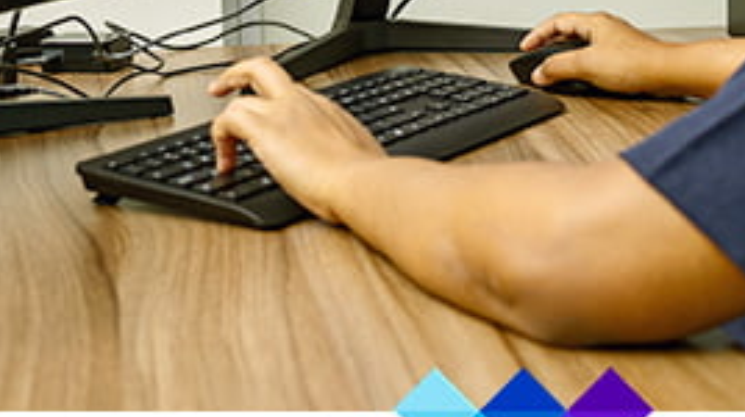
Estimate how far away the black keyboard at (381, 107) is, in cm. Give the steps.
Edges: (78, 173), (562, 107)
True size ≈ 37.6 cm
Size in the image = sqrt((562 - 78)^2 + (173 - 107)^2) = 488 px
Focal length ≈ 1640 px
Distance = focal length * true size / size in the image = 1640 * 37.6 / 488 = 126.4 cm
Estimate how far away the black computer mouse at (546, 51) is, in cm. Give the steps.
Edges: (509, 62), (595, 90)
True size ≈ 8.8 cm
Size in the image = sqrt((595 - 509)^2 + (90 - 62)^2) = 90 px
Distance = focal length * true size / size in the image = 1640 * 8.8 / 90 = 160.4 cm
